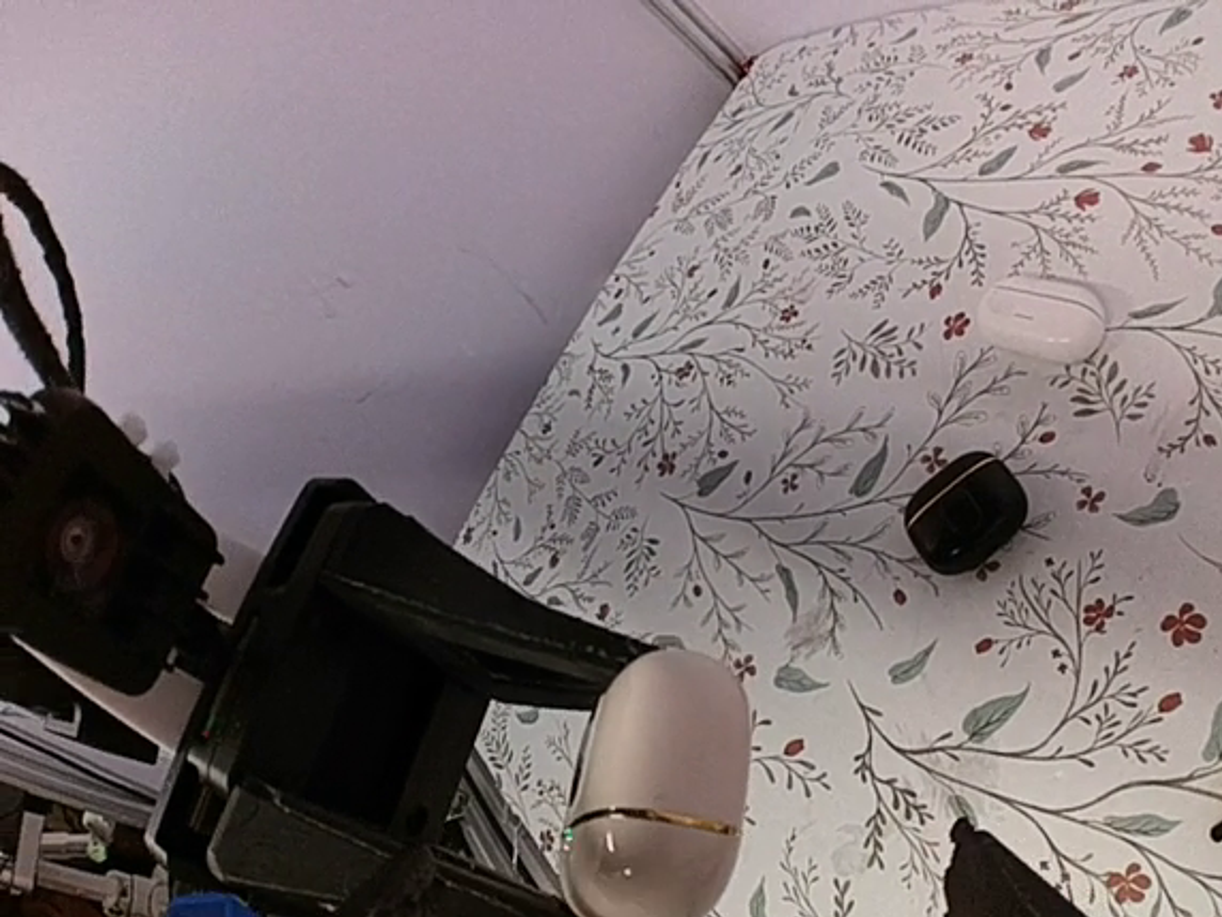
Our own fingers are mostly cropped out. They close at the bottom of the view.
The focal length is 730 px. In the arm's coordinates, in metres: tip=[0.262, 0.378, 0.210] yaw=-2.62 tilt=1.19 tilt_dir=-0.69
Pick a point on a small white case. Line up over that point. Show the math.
Small white case: at (1043, 317)
Where the gripper would land: (696, 881)
Offset right in the image ≈ 0.062 m
Offset up in the image ≈ 0.225 m
Image right, in the arm's axes = (cos(yaw), sin(yaw)) = (cos(-2.62), sin(-2.62)) = (-0.867, -0.498)
Image up, in the arm's axes = (-sin(yaw), cos(yaw)) = (0.498, -0.867)
Move = offset right · image right + offset up · image up = 0.062 · (-0.867, -0.498) + 0.225 · (0.498, -0.867) = (0.058, -0.226) m
Target = tip + move = (0.262, 0.378) + (0.058, -0.226) = (0.320, 0.152) m
Length of the move = √(0.058² + (-0.226)²) = 0.233 m
Lined up before moving (within 0.02 m)? 0.233 ≥ 0.02, so no
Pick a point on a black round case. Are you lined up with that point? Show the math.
Black round case: at (966, 509)
Where the gripper would land: (696, 881)
Offset right in the image ≈ -0.002 m
Offset up in the image ≈ 0.151 m
Image right, in the arm's axes = (cos(yaw), sin(yaw)) = (cos(-2.62), sin(-2.62)) = (-0.867, -0.498)
Image up, in the arm's axes = (-sin(yaw), cos(yaw)) = (0.498, -0.867)
Move = offset right · image right + offset up · image up = -0.002 · (-0.867, -0.498) + 0.151 · (0.498, -0.867) = (0.077, -0.130) m
Target = tip + move = (0.262, 0.378) + (0.077, -0.130) = (0.339, 0.248) m
Length of the move = √(0.077² + (-0.130)²) = 0.151 m
Lined up (within 0.02 m)? 0.151 ≥ 0.02, so no
